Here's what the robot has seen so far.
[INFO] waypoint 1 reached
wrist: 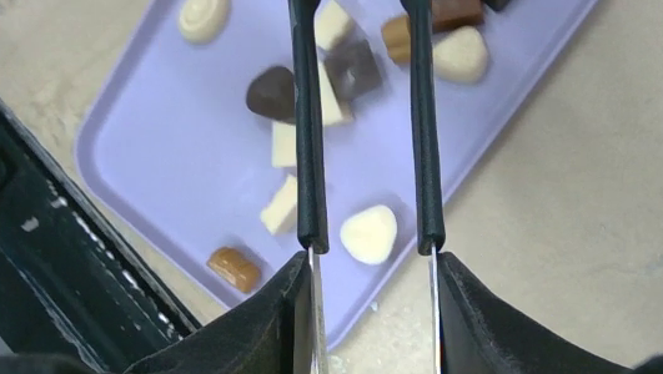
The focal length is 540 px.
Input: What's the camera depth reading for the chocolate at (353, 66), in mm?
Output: 303
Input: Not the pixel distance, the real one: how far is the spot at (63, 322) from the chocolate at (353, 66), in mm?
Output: 271
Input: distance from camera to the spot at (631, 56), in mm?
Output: 278
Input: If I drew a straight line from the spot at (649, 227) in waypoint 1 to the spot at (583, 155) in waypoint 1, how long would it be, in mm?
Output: 53
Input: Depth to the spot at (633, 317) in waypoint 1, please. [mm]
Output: 281
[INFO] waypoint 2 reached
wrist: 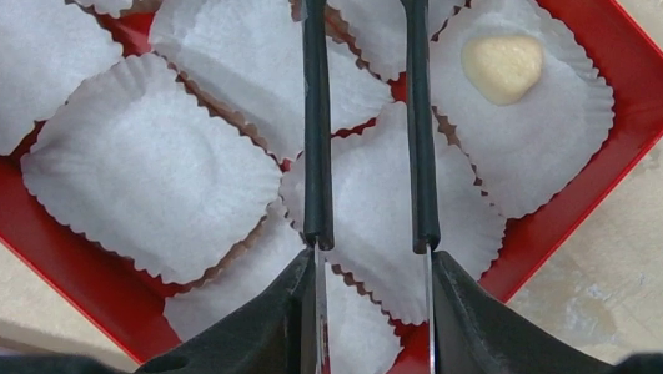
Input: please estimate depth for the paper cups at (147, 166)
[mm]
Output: 232
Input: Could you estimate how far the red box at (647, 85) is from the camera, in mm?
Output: 196
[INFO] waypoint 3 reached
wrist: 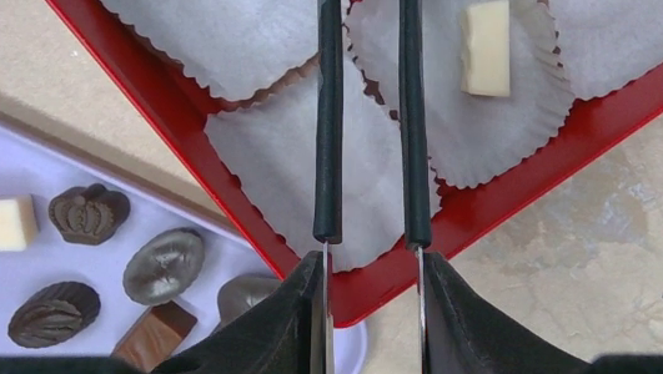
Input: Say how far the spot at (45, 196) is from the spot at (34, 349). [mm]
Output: 72
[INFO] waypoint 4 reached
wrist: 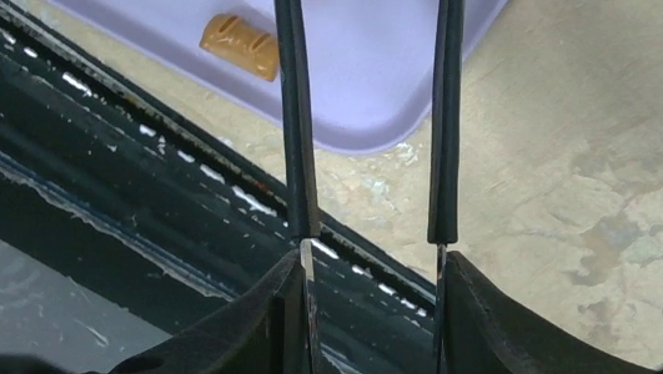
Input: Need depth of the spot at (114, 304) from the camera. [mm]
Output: 321
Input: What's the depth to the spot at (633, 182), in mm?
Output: 249
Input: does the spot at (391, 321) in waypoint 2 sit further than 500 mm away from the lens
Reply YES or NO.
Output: NO
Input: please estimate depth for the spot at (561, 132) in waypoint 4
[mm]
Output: 241
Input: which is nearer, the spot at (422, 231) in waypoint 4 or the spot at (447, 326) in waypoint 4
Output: spot at (447, 326) in waypoint 4
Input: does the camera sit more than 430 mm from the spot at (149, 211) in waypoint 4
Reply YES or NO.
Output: NO
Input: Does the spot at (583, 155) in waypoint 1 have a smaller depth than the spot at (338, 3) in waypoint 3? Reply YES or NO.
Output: NO
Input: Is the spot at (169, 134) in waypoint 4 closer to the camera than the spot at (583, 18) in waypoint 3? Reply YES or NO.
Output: NO
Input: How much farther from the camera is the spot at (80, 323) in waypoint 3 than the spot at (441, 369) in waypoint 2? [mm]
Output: 125
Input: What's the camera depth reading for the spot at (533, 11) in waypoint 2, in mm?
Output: 219
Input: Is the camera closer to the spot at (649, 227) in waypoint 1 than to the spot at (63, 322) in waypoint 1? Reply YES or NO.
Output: YES
